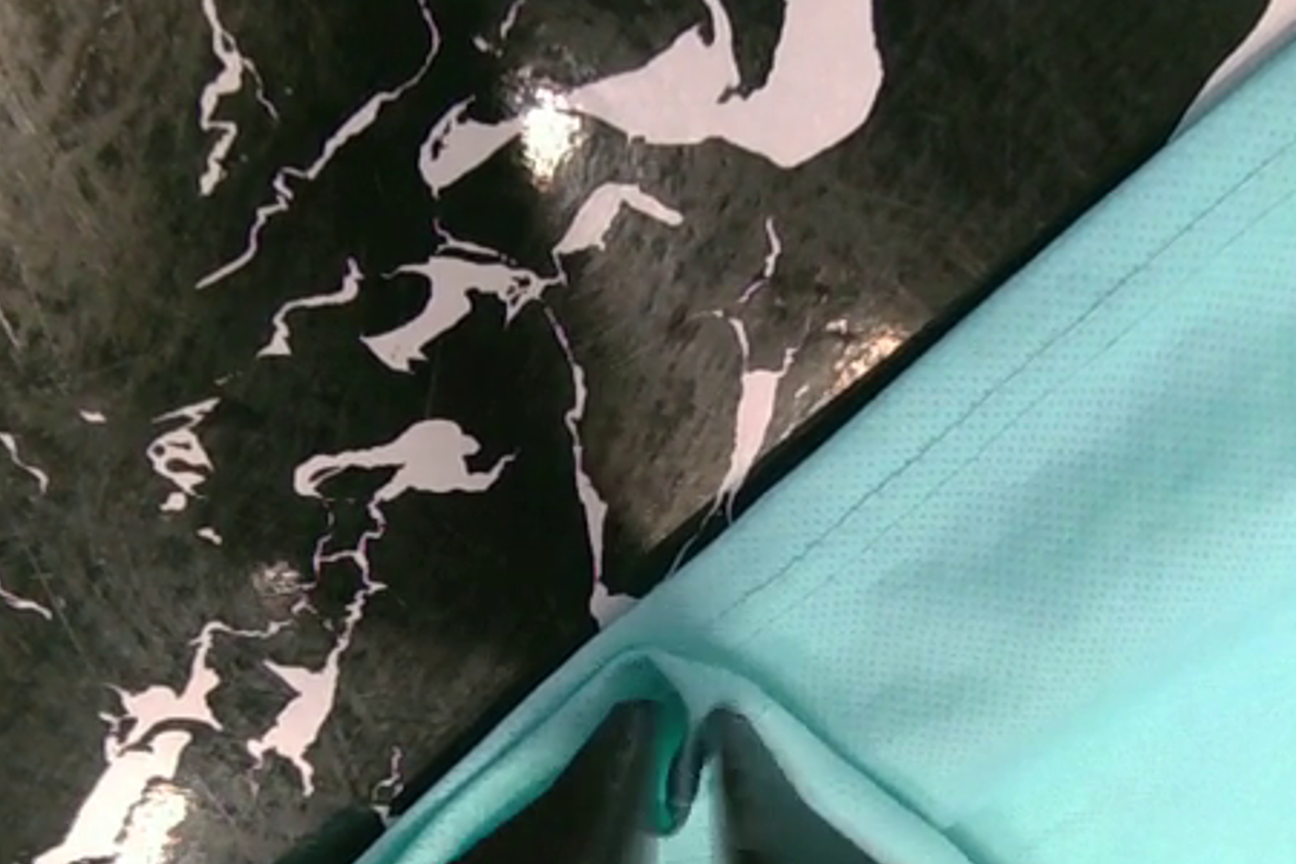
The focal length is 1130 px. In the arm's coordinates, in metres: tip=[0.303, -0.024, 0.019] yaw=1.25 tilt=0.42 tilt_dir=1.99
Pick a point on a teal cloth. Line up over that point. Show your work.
Teal cloth: pixel (1188, 612)
Going straight down, the gripper lands at: (670, 718)
Offset right in the picture: about 0.078 m
Offset up in the picture: about 0.005 m
Picture right, in the arm's axes = (cos(yaw), sin(yaw)) = (cos(1.25), sin(1.25)) = (0.315, 0.949)
Picture up, in the arm's axes = (-sin(yaw), cos(yaw)) = (-0.949, 0.315)
Move = offset right * picture right + offset up * picture up = 0.078 * (0.315, 0.949) + 0.005 * (-0.949, 0.315) = (0.020, 0.076) m
Target = tip + move = (0.303, -0.024) + (0.020, 0.076) = (0.323, 0.052) m
Distance to move = sqrt(0.020^2 + 0.076^2) = 0.079 m
Already lined up (within 0.02 m)? 0.079 >= 0.02, so no
